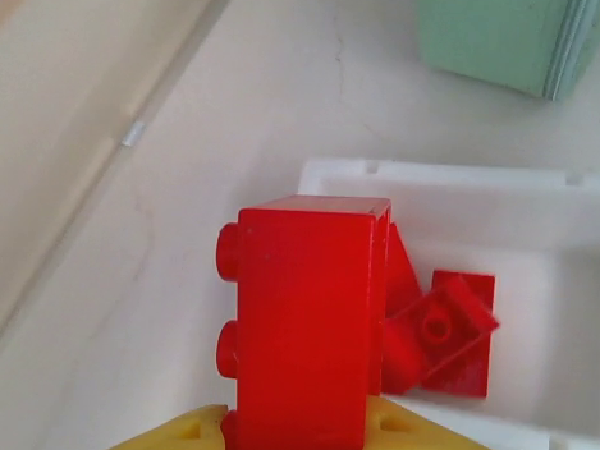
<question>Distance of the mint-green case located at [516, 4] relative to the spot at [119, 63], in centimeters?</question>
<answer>around 29cm</answer>
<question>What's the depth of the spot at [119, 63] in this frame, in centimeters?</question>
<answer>around 40cm</answer>
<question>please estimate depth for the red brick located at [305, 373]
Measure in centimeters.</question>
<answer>around 7cm</answer>
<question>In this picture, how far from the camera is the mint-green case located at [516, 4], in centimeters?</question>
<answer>around 24cm</answer>
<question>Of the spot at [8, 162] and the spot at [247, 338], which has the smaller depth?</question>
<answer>the spot at [247, 338]</answer>
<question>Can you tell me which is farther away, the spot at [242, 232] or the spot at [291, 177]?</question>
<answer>the spot at [291, 177]</answer>
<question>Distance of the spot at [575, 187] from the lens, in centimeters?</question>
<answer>around 22cm</answer>
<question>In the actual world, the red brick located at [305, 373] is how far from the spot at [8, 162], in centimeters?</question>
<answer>around 35cm</answer>
